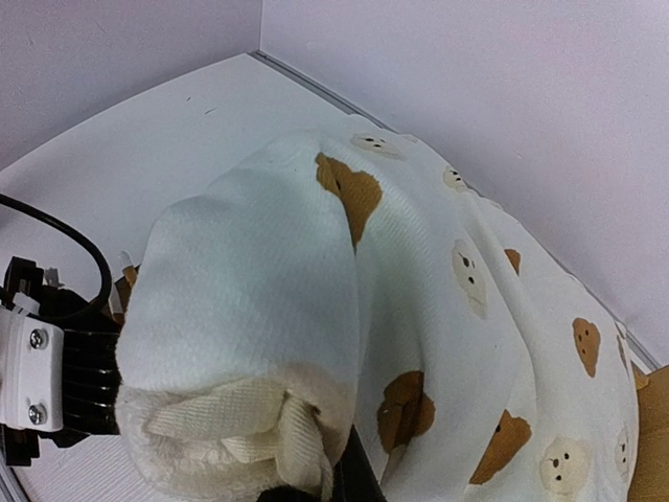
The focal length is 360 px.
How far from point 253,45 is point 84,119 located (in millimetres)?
438

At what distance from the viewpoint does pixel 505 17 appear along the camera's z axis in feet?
1.23

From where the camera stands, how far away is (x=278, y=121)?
1.919 feet

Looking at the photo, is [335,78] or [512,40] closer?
[512,40]

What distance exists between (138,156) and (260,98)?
25.2 cm

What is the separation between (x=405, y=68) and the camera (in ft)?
1.78

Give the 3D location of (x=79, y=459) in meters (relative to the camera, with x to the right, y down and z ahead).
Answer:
(-0.249, 0.209, 0.260)

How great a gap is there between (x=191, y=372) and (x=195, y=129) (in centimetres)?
56.9

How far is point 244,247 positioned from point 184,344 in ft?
0.09

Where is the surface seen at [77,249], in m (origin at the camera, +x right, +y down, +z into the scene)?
(-0.324, -0.003, 0.390)

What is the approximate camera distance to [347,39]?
1.921ft

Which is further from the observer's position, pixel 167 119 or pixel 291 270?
pixel 167 119

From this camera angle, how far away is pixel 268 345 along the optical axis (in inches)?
2.68

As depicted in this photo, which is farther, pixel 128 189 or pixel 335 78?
pixel 335 78

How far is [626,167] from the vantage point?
0.36 m

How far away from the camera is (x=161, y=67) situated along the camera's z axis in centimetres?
62.4

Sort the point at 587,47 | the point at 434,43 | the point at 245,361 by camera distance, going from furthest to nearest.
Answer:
the point at 434,43 → the point at 587,47 → the point at 245,361

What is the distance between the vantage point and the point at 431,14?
1.475 feet

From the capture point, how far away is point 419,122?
588 mm

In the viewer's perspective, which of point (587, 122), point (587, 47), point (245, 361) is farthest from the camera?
point (587, 122)

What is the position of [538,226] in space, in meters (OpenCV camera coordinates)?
(0.349, -0.042, 0.522)

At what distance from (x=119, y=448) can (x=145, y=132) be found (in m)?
0.48

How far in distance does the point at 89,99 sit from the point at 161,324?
0.70 metres
